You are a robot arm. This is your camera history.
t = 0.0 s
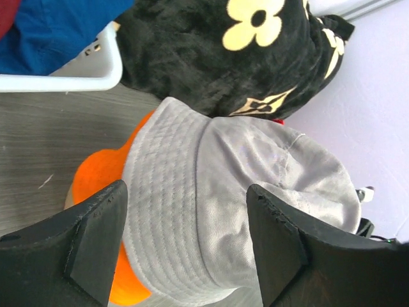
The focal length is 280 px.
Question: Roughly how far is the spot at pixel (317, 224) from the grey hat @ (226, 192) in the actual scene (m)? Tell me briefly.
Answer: Close to 0.110 m.

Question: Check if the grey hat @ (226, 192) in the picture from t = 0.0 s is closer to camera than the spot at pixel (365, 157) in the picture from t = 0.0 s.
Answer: Yes

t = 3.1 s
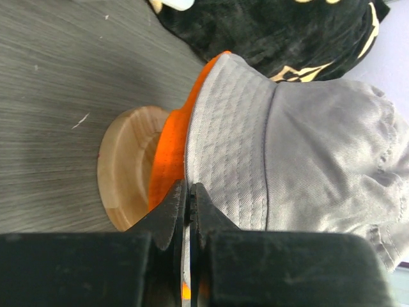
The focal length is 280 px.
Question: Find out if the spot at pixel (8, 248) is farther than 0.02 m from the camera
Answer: Yes

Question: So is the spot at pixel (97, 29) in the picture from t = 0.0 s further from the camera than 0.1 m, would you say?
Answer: Yes

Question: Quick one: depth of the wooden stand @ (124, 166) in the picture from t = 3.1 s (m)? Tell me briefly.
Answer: Somewhere near 0.262 m.

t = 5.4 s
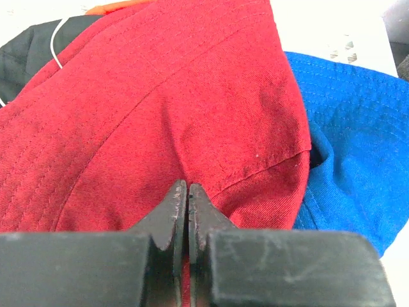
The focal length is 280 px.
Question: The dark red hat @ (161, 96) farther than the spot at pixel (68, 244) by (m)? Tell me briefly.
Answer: By about 0.115 m.

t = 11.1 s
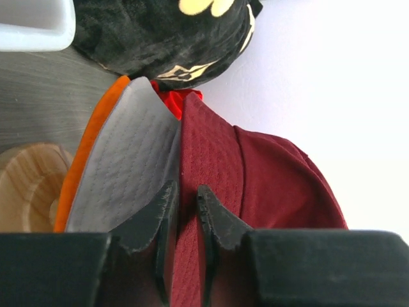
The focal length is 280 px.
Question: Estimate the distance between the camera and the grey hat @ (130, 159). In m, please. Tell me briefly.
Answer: Depth: 0.160 m.

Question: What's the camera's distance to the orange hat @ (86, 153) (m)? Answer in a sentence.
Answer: It's about 0.157 m away.

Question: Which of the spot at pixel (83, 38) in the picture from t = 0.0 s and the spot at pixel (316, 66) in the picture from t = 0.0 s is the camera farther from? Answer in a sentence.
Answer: The spot at pixel (316, 66) in the picture from t = 0.0 s is further.

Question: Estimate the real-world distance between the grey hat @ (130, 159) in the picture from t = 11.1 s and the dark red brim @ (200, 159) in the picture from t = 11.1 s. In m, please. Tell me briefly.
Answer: Around 0.042 m.

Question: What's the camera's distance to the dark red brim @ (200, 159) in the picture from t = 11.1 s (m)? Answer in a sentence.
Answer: That's 0.151 m.

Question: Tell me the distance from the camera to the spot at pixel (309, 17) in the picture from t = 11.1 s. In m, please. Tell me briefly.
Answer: About 0.806 m.

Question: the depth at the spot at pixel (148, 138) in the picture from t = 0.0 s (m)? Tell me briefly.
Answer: Roughly 0.221 m.

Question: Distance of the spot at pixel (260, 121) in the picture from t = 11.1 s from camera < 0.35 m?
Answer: No

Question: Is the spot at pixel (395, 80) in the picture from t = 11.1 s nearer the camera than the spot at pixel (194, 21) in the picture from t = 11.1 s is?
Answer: No

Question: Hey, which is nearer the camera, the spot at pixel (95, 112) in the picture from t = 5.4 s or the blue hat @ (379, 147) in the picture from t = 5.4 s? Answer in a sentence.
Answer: The spot at pixel (95, 112) in the picture from t = 5.4 s sits closer.

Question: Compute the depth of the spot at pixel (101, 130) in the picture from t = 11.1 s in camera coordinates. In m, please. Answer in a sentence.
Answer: The spot at pixel (101, 130) in the picture from t = 11.1 s sits about 0.160 m away.

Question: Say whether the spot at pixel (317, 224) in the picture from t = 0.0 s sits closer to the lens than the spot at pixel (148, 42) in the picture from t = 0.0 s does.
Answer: Yes

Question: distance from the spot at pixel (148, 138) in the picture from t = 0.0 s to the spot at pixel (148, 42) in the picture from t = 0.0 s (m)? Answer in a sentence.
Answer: I get 0.238 m.

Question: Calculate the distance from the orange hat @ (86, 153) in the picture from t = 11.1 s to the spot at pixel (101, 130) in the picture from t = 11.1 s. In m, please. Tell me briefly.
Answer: 0.016 m or so.

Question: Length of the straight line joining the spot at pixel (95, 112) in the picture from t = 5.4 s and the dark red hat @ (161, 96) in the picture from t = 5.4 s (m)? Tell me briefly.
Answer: Straight line: 0.036 m.

